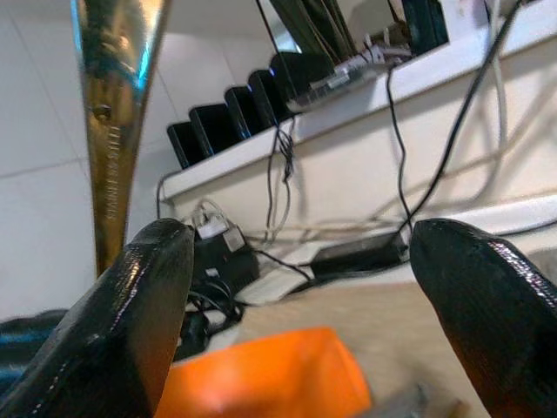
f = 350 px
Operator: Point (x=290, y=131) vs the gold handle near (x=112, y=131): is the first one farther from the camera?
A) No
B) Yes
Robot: B
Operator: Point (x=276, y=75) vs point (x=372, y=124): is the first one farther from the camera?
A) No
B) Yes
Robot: B
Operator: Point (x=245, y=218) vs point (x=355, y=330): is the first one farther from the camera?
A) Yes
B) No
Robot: A
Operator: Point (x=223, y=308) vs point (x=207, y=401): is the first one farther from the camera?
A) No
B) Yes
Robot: B
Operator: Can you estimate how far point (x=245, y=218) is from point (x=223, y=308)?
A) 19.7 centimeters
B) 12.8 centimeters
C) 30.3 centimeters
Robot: A
